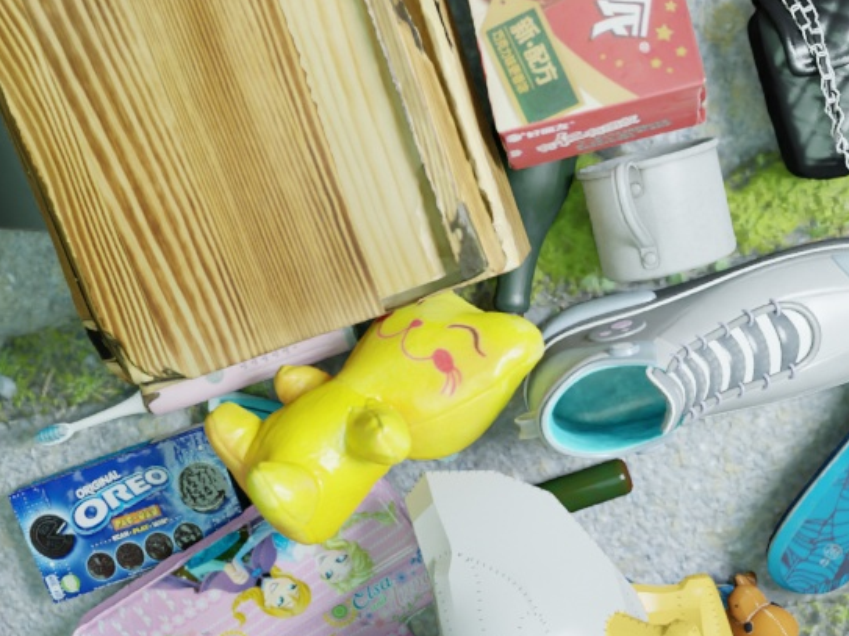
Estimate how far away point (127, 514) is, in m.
0.944
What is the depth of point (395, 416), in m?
0.804
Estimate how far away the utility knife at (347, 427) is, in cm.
93.7
